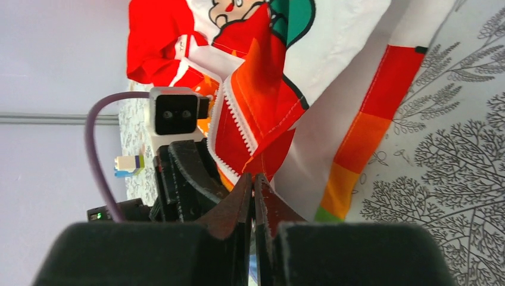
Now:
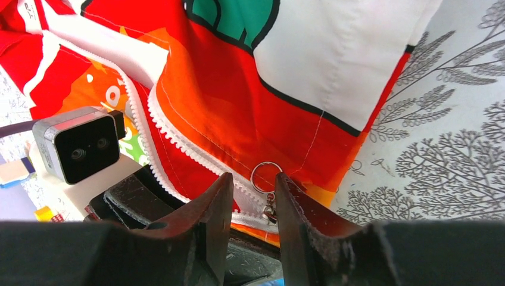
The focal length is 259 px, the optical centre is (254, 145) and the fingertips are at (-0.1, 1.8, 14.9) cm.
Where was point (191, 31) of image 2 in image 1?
[269, 43]
